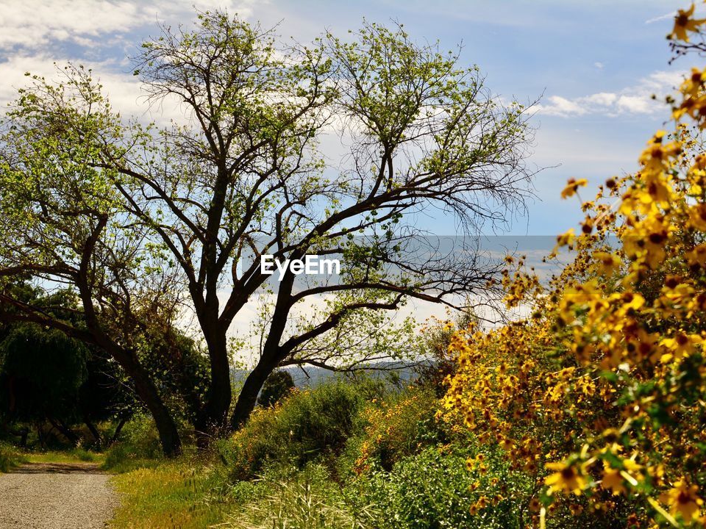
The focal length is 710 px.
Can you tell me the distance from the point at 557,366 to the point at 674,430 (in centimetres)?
163

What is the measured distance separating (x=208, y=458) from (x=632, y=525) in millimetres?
11095

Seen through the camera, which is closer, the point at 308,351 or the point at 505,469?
the point at 505,469

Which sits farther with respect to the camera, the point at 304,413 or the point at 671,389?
the point at 304,413

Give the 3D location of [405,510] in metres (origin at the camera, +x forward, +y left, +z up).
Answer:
(5.49, -0.41, -1.90)

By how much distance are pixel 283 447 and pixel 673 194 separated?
351 inches

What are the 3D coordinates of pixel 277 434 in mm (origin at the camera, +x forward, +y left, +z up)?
(10847, 1137, -2577)

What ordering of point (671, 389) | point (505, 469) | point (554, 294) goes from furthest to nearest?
1. point (505, 469)
2. point (554, 294)
3. point (671, 389)

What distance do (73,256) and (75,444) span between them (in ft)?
49.4

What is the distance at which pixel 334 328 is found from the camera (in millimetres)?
17989

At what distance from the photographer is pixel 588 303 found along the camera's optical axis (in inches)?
79.3

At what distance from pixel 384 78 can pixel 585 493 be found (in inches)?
520

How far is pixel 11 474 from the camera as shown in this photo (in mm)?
15168

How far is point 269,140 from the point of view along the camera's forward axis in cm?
1641

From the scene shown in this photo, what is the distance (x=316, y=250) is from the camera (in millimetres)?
16331

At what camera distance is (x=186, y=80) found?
1652cm

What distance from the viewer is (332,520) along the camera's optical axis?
20.2 feet

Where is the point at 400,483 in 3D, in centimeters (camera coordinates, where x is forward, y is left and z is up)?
(596, -40, -184)

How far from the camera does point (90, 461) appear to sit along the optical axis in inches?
903

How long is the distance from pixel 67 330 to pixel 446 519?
14.0 metres

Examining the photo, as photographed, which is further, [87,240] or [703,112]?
[87,240]

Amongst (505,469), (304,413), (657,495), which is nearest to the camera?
(657,495)

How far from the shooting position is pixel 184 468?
44.3 feet
